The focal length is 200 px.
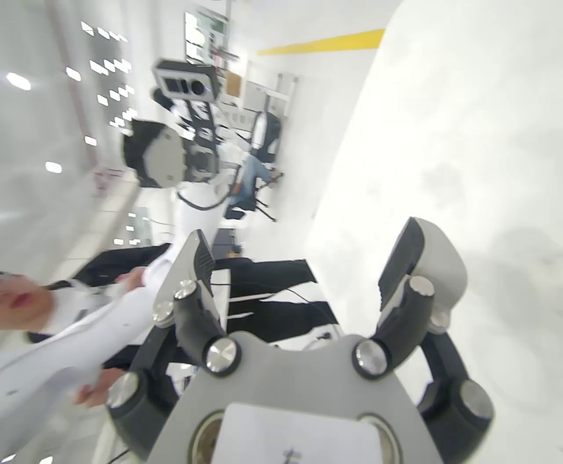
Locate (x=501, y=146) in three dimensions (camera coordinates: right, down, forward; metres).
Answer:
(0.218, -0.075, 0.211)

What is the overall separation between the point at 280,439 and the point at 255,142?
9.869 ft

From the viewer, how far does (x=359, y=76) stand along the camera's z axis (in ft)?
4.595

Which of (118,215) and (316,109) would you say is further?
(118,215)

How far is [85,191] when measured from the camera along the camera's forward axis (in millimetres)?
4778

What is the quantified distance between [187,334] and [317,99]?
7.185 feet

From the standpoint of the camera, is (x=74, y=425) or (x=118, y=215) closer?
(x=74, y=425)

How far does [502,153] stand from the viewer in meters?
0.210

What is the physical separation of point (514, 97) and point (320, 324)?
1.060 meters

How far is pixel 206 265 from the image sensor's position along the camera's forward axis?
104mm

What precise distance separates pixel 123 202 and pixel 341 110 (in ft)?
20.360

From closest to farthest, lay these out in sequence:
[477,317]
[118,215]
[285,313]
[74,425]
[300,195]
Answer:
[477,317] < [285,313] < [300,195] < [74,425] < [118,215]

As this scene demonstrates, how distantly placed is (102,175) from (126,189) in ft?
2.160

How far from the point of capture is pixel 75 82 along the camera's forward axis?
4.346 meters

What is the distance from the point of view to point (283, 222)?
2551mm

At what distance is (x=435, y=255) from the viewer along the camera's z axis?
0.074 meters

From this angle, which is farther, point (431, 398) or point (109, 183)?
point (109, 183)

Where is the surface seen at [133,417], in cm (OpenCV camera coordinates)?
(-4.5, 5.5, 5.3)

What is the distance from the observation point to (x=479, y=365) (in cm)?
21.7

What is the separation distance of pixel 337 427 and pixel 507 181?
279mm

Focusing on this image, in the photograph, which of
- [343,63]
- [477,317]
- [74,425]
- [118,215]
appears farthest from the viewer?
[118,215]

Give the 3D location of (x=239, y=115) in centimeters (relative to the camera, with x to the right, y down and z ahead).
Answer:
(-82.8, -142.8, 275.6)

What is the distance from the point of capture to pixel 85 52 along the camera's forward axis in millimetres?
4336
